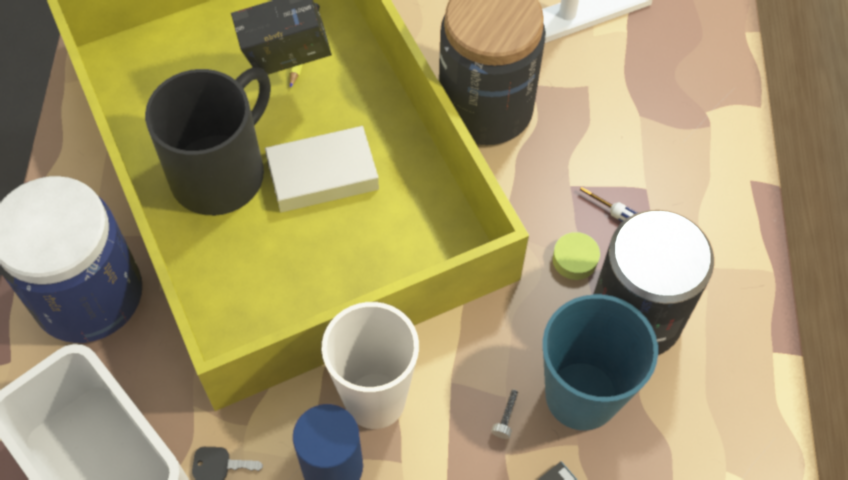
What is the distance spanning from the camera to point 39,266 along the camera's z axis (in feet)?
2.522

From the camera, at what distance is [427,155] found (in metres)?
0.947

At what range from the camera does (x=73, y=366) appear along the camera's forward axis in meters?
0.804

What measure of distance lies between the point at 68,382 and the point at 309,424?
19.1 centimetres

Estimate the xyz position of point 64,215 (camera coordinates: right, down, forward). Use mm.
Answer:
(-253, -17, 788)

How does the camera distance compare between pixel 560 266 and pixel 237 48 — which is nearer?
pixel 560 266

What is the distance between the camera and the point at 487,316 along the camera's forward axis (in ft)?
2.887

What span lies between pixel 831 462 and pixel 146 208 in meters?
0.644

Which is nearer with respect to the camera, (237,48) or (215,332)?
(215,332)

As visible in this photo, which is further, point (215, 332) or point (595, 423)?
point (215, 332)

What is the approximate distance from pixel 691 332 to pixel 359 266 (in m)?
0.267

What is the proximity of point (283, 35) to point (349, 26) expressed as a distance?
16.2cm

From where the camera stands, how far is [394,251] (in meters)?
0.903

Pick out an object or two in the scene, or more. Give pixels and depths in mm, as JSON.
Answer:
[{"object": "cup", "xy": [371, 360], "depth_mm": 834}, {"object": "jar", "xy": [492, 64], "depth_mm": 855}]

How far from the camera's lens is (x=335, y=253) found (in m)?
0.902

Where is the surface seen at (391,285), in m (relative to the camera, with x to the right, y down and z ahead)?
(-0.024, 0.033, 0.809)

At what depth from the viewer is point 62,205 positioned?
0.792m

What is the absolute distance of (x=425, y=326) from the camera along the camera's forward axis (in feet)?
2.872
